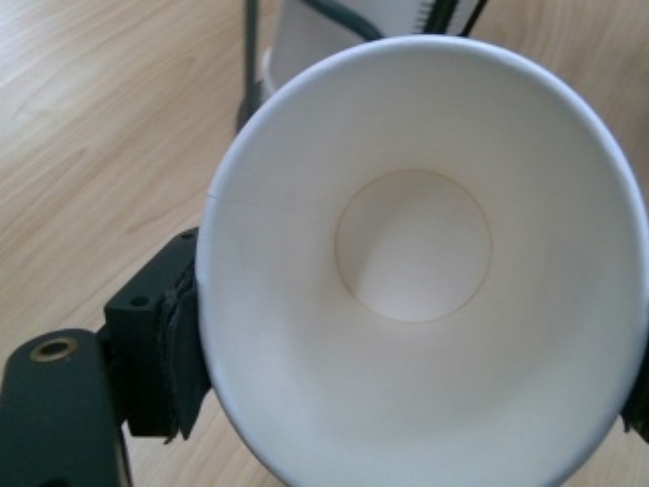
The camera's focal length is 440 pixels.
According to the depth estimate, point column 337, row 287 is 116mm from the camera.
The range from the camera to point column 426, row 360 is 99mm.
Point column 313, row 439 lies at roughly 81mm from the camera.
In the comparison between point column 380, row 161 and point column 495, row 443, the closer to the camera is point column 495, row 443.
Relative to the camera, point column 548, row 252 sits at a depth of 88mm.
